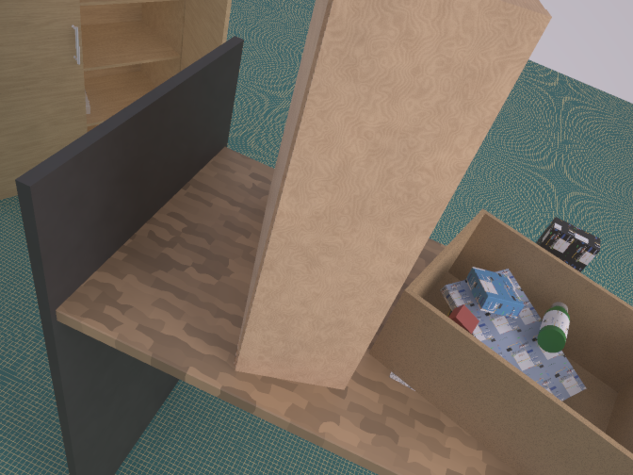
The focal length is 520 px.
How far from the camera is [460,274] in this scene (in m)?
1.050

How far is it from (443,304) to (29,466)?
48.61 inches

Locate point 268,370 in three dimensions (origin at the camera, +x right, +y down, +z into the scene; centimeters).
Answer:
(-7.1, 20.1, 79.2)

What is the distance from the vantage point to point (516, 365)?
2.710 feet

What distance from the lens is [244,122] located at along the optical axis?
2.896 m

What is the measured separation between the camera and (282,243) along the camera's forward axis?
0.606 meters

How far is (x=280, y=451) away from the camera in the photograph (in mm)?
1654

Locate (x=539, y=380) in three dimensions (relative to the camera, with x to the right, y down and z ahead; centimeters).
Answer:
(35.9, 23.0, 82.4)

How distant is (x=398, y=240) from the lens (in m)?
0.591

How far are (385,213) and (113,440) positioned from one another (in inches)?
44.23

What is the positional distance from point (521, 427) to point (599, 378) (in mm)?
320

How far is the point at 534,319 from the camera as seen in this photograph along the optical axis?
2.960ft

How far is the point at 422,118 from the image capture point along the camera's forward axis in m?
0.482

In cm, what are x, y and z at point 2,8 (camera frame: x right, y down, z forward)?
(-96.7, -70.4, 165.4)

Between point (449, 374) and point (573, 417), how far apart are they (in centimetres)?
17.6

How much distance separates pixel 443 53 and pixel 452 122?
68mm

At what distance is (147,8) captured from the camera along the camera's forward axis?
2280 mm

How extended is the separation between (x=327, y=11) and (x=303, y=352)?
1.568ft
